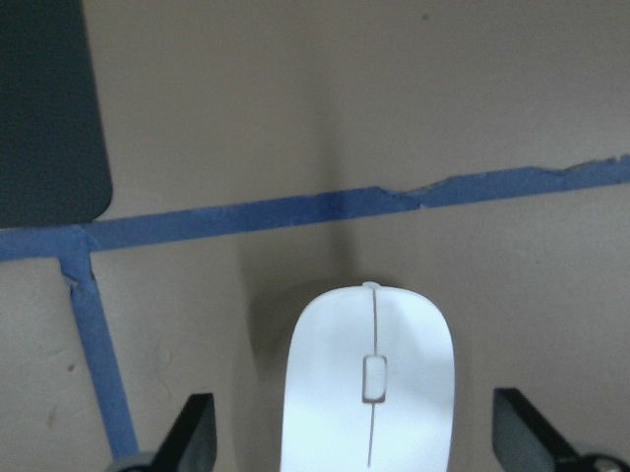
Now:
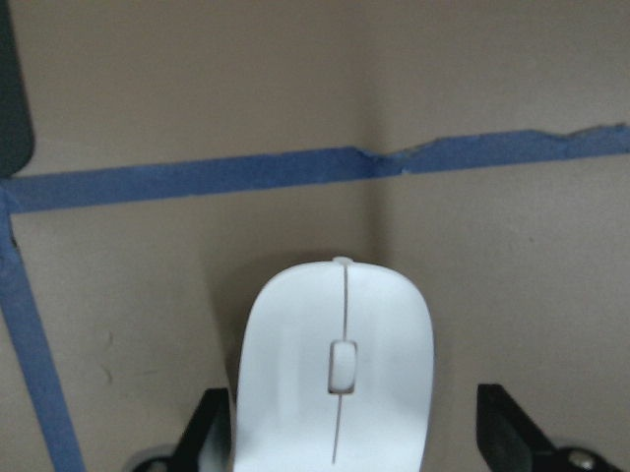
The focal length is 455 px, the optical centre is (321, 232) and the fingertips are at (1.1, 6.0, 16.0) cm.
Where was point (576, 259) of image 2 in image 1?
[579, 278]
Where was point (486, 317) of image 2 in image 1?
[500, 332]
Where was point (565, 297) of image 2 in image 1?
[572, 313]
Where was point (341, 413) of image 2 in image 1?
[374, 421]
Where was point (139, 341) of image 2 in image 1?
[195, 360]
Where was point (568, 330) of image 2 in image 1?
[576, 343]
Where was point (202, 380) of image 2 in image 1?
[248, 393]
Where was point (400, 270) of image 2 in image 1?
[421, 292]
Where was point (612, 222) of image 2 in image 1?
[610, 245]
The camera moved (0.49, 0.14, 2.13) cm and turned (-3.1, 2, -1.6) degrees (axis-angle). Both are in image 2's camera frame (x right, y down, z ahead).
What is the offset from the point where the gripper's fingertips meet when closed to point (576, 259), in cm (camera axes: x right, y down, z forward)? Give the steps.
Same point in image 1: (579, 278)
Lens distortion: small
Corrected for the turn = (579, 278) rotated by (3.1, -2, 1.6) degrees = (556, 259)
Shift in x = 556 - 576 = -20 px
Pixels from centre = 556 - 321 = 235 px
Depth = (focal length · move right - pixels from centre · move ahead) / shift = (455 · 0.49 - 235 · 2.13) / (-20) = (222.95 - 500.55) / (-20) = -277.6 / (-20) = 13.9 cm
Right of the camera = (x - centre x) · depth / focal length = (576 - 321) · 13.9 / 455 = 7.8 cm
Down from the camera = (y - centre y) · depth / focal length = (259 - 232) · 13.9 / 455 = 0.8 cm
From the fingertips = (right, down, depth) - fingertips = (7.8, 0.8, 13.9) - (1.1, 6.0, 16.0) = (6.7, -5.2, -2.1) cm
Would the fingertips close on that exact spot? no
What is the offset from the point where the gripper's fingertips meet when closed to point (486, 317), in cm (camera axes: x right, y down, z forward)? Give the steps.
Same point in image 1: (500, 332)
Lens distortion: small
Corrected for the turn = (500, 332) rotated by (3.1, -2, 1.6) degrees = (478, 310)
Shift in x = 478 - 486 = -8 px, too small to triangulate
Estimated depth ≈ 15.2 cm
Right of the camera = (x - centre x) · depth / focal length = (486 - 321) · 15.2 / 455 = 5.5 cm
Down from the camera = (y - centre y) · depth / focal length = (317 - 232) · 15.2 / 455 = 2.8 cm
From the fingertips = (right, down, depth) - fingertips = (5.5, 2.8, 15.2) - (1.1, 6.0, 16.0) = (4.4, -3.2, -0.8) cm
Would the fingertips close on that exact spot? no
